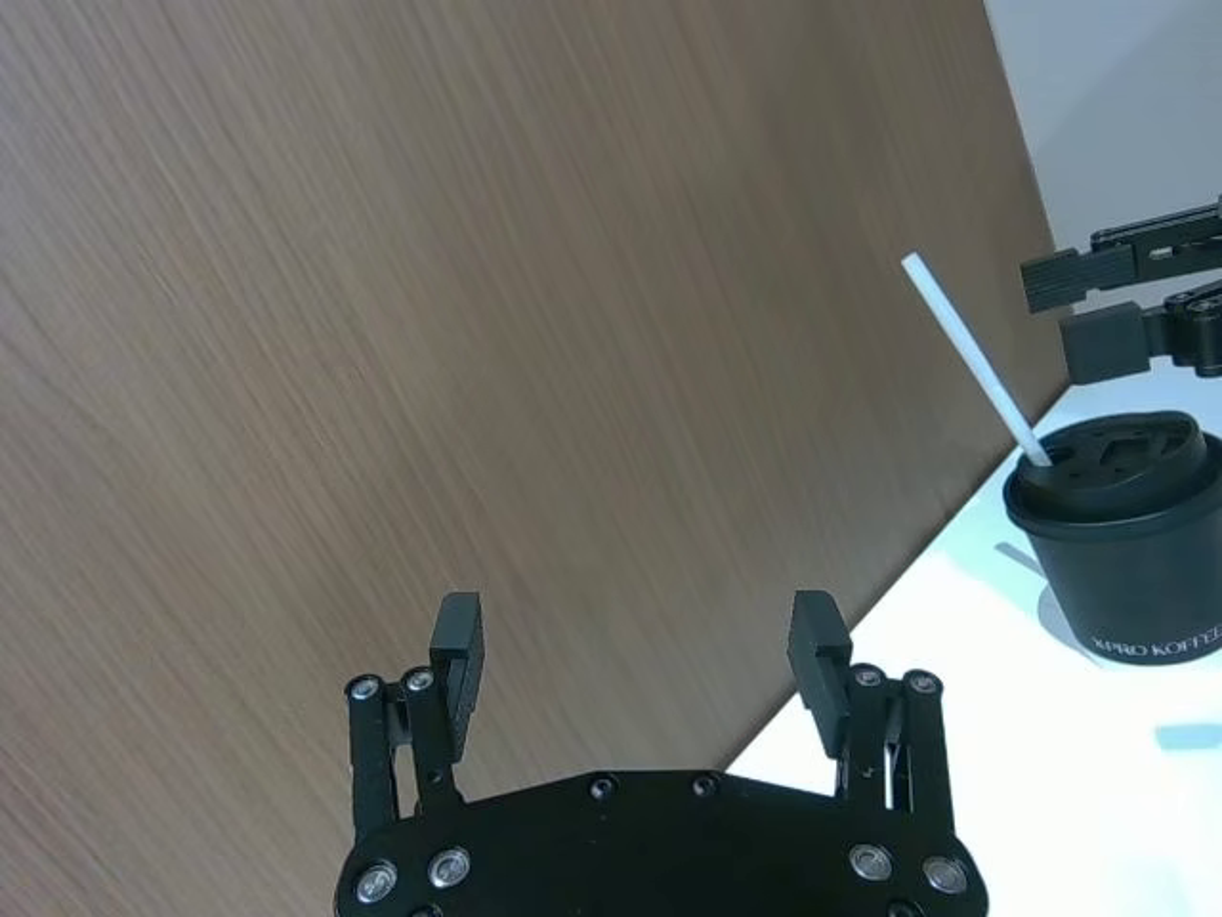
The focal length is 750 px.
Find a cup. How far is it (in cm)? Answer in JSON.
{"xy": [1127, 518], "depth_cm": 30.4}
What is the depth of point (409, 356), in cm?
31.7
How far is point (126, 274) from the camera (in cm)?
25.8
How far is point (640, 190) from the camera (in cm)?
38.8
